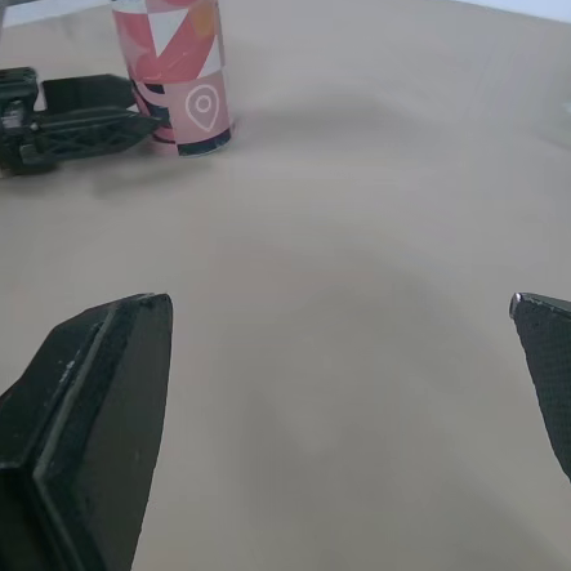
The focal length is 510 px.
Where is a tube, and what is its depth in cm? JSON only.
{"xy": [172, 48], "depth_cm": 30.4}
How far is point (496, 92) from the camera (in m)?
0.399
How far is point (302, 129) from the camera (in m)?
0.361
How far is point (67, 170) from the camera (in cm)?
33.0
